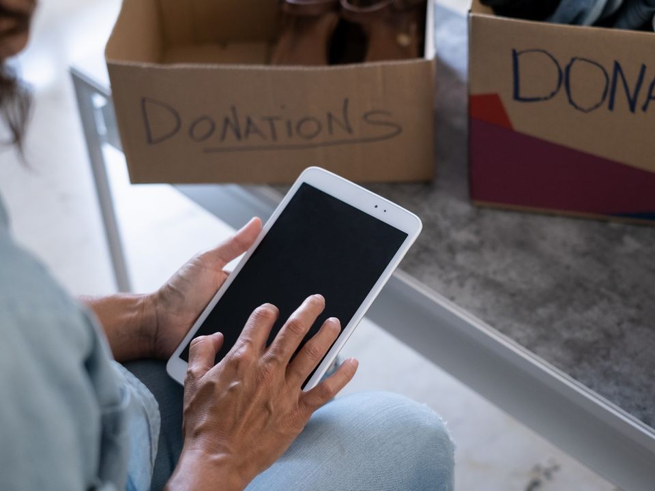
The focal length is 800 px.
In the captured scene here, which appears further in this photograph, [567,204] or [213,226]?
[213,226]

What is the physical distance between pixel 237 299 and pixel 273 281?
4 cm

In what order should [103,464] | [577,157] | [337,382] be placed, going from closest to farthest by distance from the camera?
[103,464]
[337,382]
[577,157]

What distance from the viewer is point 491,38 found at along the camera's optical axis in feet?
2.38

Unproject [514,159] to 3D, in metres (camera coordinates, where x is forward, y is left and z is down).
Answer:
(0.81, -0.19, -0.09)

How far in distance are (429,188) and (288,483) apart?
15.0 inches

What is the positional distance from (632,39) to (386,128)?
10.3 inches

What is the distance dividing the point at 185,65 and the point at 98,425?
0.46 meters

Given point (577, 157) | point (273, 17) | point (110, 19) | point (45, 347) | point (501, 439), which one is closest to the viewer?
point (45, 347)

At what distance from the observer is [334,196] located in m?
0.76

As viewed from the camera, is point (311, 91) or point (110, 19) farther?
point (110, 19)

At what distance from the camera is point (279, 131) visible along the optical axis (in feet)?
2.77

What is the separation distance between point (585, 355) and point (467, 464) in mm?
570

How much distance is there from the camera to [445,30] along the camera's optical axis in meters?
1.11

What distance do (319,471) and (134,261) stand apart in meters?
1.02

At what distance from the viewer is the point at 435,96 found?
3.35 ft

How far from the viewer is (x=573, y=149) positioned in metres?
0.77

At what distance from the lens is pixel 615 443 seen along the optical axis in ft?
2.19

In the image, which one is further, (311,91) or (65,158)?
(65,158)

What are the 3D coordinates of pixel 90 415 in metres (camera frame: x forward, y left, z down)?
(0.41, 0.12, 0.09)

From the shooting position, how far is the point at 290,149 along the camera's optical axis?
859mm

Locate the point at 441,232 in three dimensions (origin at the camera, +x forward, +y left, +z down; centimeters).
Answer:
(84, -12, -1)

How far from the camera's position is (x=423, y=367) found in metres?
1.38
